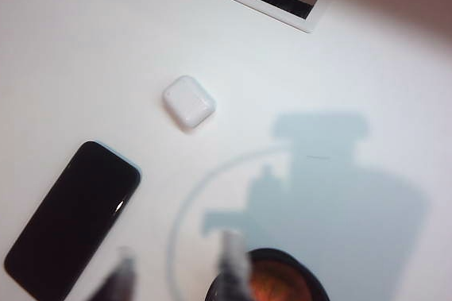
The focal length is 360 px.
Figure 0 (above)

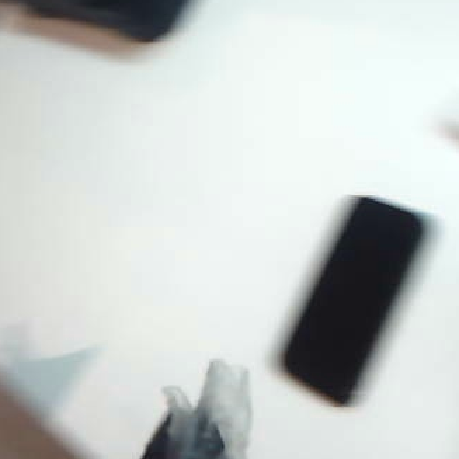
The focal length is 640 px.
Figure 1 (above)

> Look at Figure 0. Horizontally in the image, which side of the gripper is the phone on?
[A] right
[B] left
B
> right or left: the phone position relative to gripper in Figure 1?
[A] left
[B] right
B
